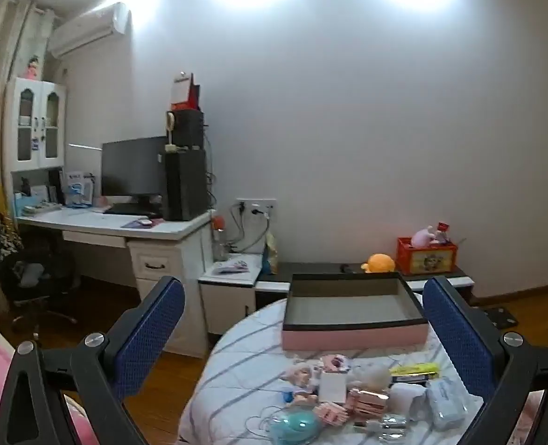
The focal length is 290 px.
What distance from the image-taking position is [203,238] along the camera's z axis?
1.536 m

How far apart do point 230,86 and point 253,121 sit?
10.50 inches

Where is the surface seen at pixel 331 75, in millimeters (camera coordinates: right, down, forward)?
(317, -838, 1474)

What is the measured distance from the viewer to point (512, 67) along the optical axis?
122.7 cm

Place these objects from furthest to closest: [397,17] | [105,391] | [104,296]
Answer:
[104,296] > [397,17] > [105,391]

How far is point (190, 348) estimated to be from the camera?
4.651 feet

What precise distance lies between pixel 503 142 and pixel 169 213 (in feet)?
6.809

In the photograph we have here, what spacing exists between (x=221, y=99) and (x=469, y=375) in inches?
69.71

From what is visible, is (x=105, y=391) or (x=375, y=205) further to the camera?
(x=375, y=205)

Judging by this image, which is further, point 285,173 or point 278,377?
point 285,173

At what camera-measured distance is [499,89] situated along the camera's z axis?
1.292 m

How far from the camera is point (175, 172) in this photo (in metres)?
1.392

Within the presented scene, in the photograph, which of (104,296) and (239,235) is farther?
(104,296)

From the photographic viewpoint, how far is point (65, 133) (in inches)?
74.23

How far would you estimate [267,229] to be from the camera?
167.9cm

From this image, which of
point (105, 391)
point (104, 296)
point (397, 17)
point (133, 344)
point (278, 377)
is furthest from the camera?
point (104, 296)

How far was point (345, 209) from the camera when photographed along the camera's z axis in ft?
5.349

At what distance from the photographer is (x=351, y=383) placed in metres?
0.364

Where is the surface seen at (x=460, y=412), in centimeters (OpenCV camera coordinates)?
(25.3, 28.3, 27.9)

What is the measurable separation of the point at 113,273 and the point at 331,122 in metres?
2.013

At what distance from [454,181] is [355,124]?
71.0 centimetres

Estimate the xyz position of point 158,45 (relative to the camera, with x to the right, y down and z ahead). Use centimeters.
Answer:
(-82.7, -117.9, 159.6)

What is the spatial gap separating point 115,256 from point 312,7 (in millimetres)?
2270
